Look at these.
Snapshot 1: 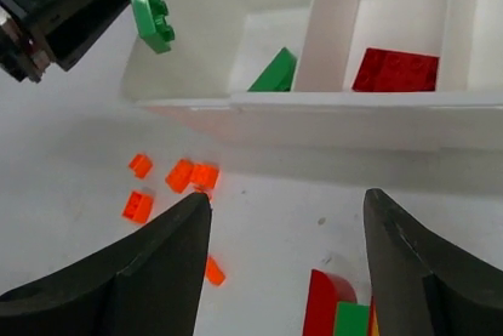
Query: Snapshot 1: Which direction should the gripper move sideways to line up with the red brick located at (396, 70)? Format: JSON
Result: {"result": "right"}
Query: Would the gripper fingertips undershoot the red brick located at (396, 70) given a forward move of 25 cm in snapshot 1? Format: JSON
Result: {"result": false}
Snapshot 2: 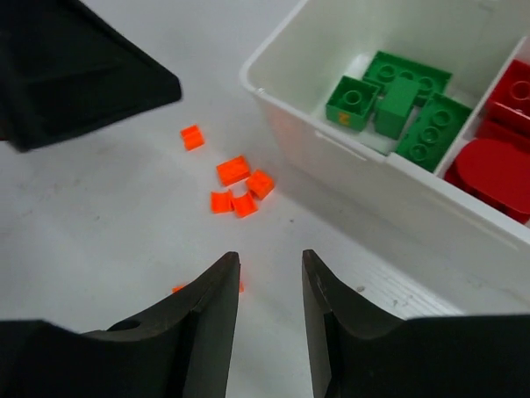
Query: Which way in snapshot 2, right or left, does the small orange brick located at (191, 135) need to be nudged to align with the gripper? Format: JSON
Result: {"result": "right"}
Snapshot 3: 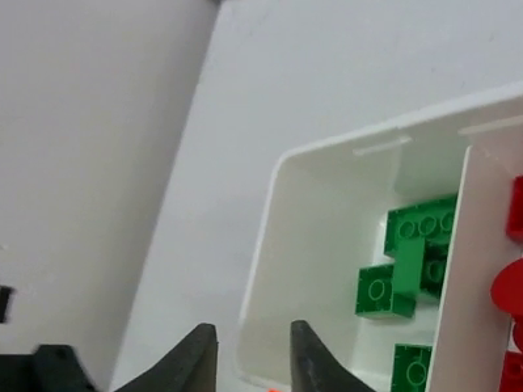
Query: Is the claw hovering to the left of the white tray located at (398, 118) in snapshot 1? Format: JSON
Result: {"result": true}
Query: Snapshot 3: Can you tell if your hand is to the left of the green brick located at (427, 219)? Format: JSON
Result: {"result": true}
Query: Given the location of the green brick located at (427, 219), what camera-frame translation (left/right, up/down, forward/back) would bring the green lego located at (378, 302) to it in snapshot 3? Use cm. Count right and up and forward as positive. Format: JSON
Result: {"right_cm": 3.1, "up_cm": 5.1, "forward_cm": -0.2}
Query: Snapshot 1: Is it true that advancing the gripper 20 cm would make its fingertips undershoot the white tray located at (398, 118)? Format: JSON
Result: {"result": false}
